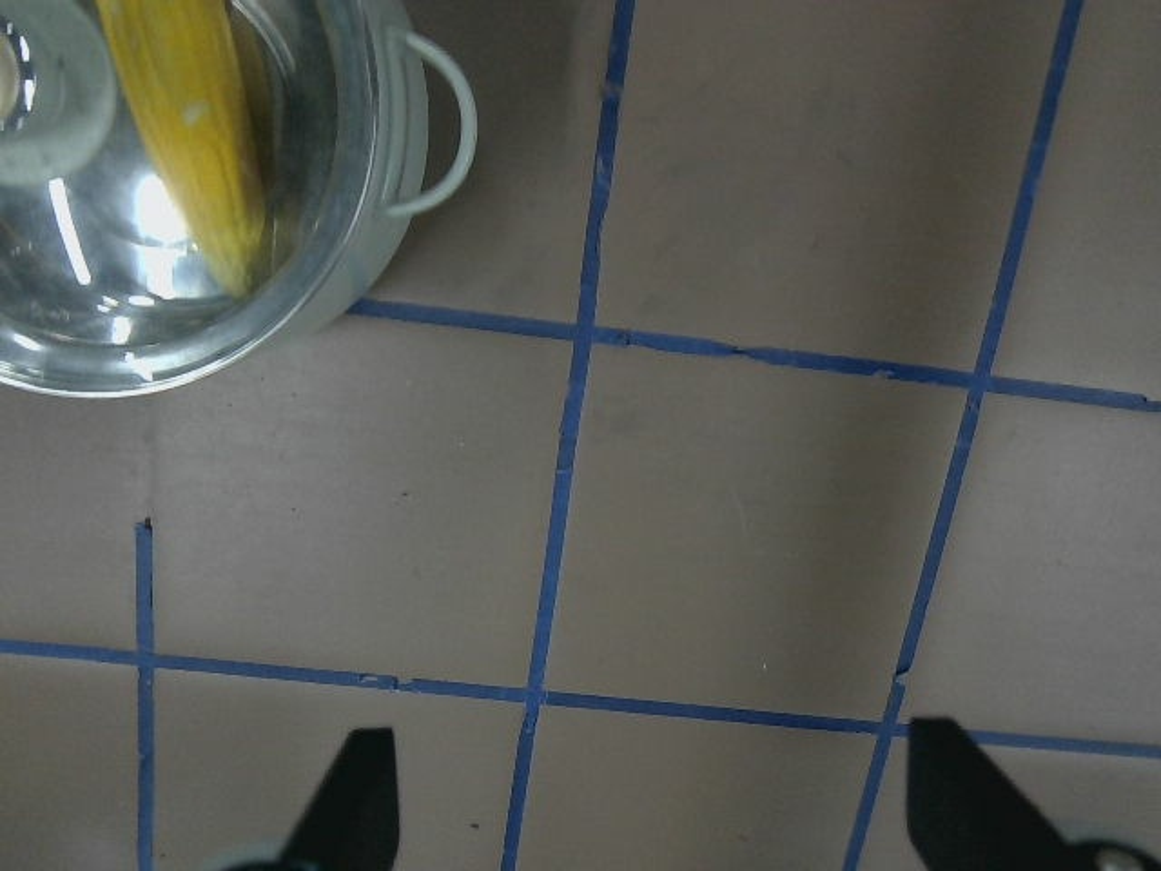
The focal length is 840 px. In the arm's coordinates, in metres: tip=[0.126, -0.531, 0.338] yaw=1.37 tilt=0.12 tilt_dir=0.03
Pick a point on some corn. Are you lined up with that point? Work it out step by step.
Corn: pixel (175, 55)
Where the gripper would land: (589, 412)
Gap right in the image ≈ -0.175 m
Gap up in the image ≈ 0.176 m
Image right, in the arm's axes = (cos(yaw), sin(yaw)) = (cos(1.37), sin(1.37)) = (0.199, 0.980)
Image up, in the arm's axes = (-sin(yaw), cos(yaw)) = (-0.980, 0.199)
Move = gap right × image right + gap up × image up = -0.175 × (0.199, 0.980) + 0.176 × (-0.980, 0.199) = (-0.207, -0.136) m
New position = tip + move = (0.126, -0.531) + (-0.207, -0.136) = (-0.081, -0.667) m
Distance to move = √((-0.207)² + (-0.136)²) = 0.248 m
Lined up (within 0.02 m)? 0.248 ≥ 0.02, so no
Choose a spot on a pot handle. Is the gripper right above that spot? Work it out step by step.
Pot handle: pixel (432, 55)
Where the gripper would land: (589, 412)
Gap right in the image ≈ -0.063 m
Gap up in the image ≈ 0.168 m
Image right, in the arm's axes = (cos(yaw), sin(yaw)) = (cos(1.37), sin(1.37)) = (0.199, 0.980)
Image up, in the arm's axes = (-sin(yaw), cos(yaw)) = (-0.980, 0.199)
Move = gap right × image right + gap up × image up = -0.063 × (0.199, 0.980) + 0.168 × (-0.980, 0.199) = (-0.177, -0.028) m
New position = tip + move = (0.126, -0.531) + (-0.177, -0.028) = (-0.051, -0.559) m
Distance to move = √((-0.177)² + (-0.028)²) = 0.179 m
Lined up (within 0.02 m)? 0.179 ≥ 0.02, so no
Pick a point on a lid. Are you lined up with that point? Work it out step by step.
Lid: pixel (187, 140)
Where the gripper would land: (589, 412)
Gap right in the image ≈ -0.174 m
Gap up in the image ≈ 0.141 m
Image right, in the arm's axes = (cos(yaw), sin(yaw)) = (cos(1.37), sin(1.37)) = (0.199, 0.980)
Image up, in the arm's axes = (-sin(yaw), cos(yaw)) = (-0.980, 0.199)
Move = gap right × image right + gap up × image up = -0.174 × (0.199, 0.980) + 0.141 × (-0.980, 0.199) = (-0.173, -0.142) m
New position = tip + move = (0.126, -0.531) + (-0.173, -0.142) = (-0.047, -0.673) m
Distance to move = √((-0.173)² + (-0.142)²) = 0.224 m
Lined up (within 0.02 m)? 0.224 ≥ 0.02, so no
